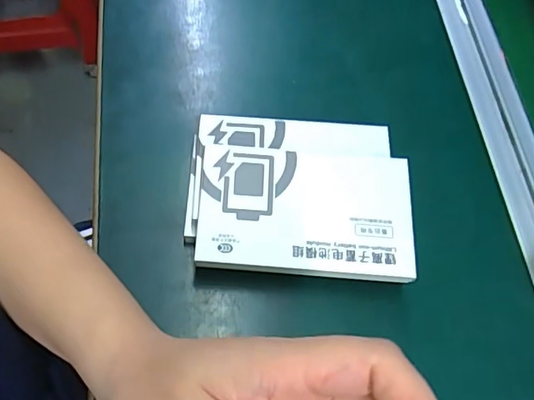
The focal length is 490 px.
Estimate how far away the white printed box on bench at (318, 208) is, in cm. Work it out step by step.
Edge pixels: (199, 206), (412, 221)
True size ≈ 13.7 cm
Size in the image = sqrt((412 - 199)^2 + (221 - 206)^2) = 214 px
Depth = focal length * true size / size in the image = 490 * 13.7 / 214 = 31.4 cm
